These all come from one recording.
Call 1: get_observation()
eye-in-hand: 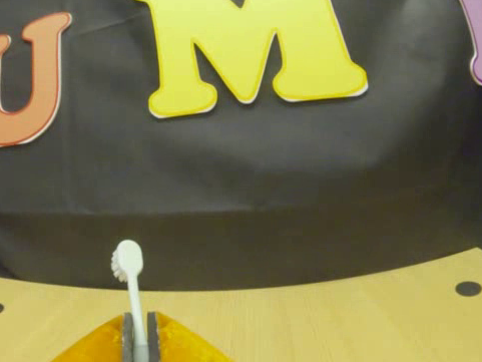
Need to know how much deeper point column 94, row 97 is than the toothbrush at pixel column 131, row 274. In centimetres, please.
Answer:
~37.1cm
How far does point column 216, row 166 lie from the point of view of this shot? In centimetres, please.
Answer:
~52.2cm
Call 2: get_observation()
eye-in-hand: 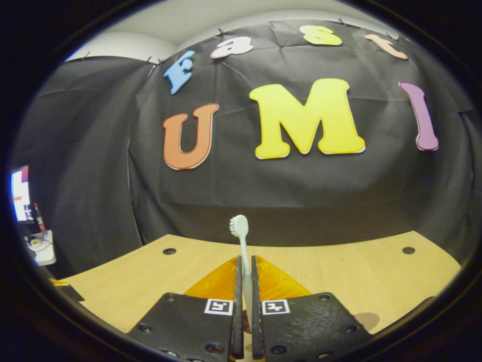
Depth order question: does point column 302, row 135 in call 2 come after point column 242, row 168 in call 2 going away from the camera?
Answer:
no
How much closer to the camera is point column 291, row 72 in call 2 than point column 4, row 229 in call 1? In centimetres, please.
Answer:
9.6cm
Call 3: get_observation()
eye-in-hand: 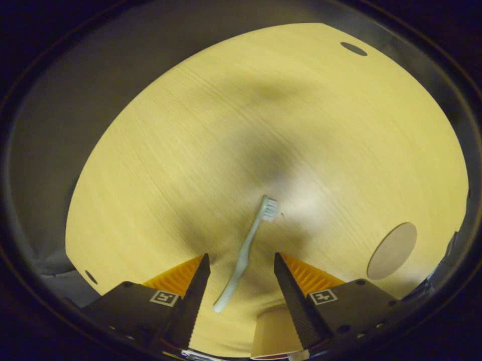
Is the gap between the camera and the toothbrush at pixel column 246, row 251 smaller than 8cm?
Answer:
no
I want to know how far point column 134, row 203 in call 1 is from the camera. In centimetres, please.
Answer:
~53.5cm
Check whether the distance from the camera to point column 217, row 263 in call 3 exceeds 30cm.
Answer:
no
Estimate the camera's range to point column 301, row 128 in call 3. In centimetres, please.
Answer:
~13.4cm
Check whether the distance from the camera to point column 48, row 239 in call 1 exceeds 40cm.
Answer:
yes
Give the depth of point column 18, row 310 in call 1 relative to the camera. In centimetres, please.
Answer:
~46.9cm
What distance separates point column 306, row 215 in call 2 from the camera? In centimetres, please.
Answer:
~48.4cm
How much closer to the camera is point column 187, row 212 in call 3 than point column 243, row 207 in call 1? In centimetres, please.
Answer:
37.9cm
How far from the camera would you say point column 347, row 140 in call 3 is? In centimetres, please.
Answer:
~12.7cm
